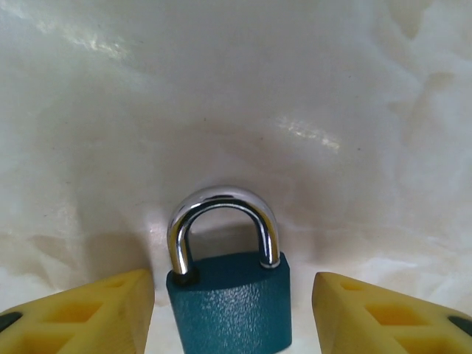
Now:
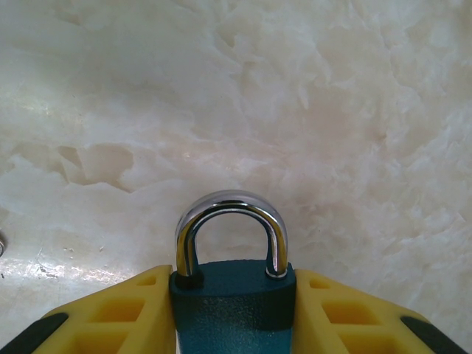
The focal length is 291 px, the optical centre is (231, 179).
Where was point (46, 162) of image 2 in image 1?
[12, 260]
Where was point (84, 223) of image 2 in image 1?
hidden
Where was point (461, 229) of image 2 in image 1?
out of view
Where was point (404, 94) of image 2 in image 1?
out of view
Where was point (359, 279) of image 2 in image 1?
out of view
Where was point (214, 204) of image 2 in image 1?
moved
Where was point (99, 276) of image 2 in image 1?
out of view
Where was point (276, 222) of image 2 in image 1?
moved
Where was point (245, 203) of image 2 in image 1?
moved
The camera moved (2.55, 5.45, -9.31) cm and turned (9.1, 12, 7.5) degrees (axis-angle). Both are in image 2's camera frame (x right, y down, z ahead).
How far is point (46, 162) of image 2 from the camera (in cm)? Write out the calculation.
Match in image 1: (12, 260)
Lens distortion: small
Corrected for the turn = (12, 260) rotated by (-9.1, -12, -7.5) degrees = (-107, 380)
Disparity in y = 380 - 162 = 218 px
Pixels from centre = 380 - 179 = 201 px
Depth = (focal length × move down - pixels from centre × move ahead) / disparity = (291 × 5.45 - 201 × (-9.31)) / 218 = (1585.95 - (-1871.31)) / 218 = 3457.26 / 218 = 15.9 cm
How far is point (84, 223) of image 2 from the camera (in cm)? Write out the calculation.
Match in image 1: hidden, so can't triangulate
Estimated depth ≈ 17.2 cm
